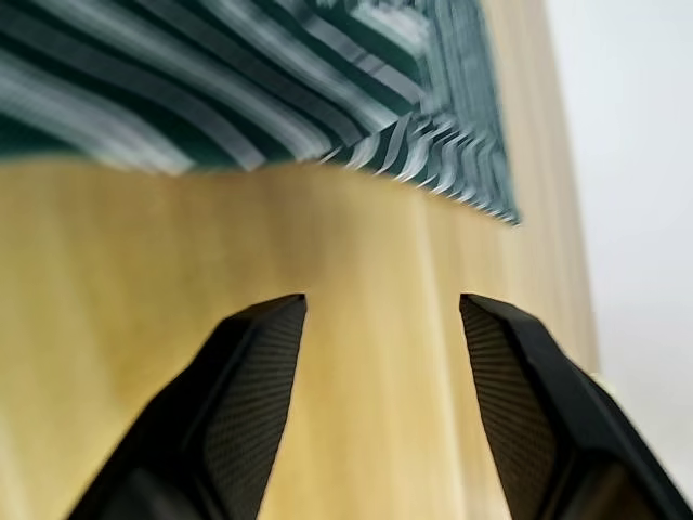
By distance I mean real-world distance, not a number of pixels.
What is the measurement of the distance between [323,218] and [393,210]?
5.9cm

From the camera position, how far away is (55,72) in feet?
0.314

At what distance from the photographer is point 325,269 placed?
0.538 ft

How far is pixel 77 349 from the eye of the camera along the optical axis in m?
0.100

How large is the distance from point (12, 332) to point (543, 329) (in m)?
0.135

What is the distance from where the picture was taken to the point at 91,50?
101 mm

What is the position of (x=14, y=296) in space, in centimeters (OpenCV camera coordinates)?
(-9.2, 0.5, 9.0)

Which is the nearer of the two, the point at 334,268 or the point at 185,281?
the point at 185,281

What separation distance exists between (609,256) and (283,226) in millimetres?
682

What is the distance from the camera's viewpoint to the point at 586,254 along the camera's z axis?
2.041ft

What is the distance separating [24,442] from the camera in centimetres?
9.0

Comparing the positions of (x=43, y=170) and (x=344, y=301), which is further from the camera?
(x=344, y=301)

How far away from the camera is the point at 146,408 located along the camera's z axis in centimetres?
5.7

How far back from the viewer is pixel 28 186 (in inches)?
3.67

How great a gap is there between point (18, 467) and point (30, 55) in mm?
117

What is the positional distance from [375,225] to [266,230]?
7.4cm

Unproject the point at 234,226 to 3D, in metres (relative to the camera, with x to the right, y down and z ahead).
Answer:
(-0.044, -0.019, 0.128)

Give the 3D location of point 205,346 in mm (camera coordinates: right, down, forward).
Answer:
(-28, 14, 65)

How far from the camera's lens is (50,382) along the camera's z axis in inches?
3.74

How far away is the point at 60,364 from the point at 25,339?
1.1 centimetres
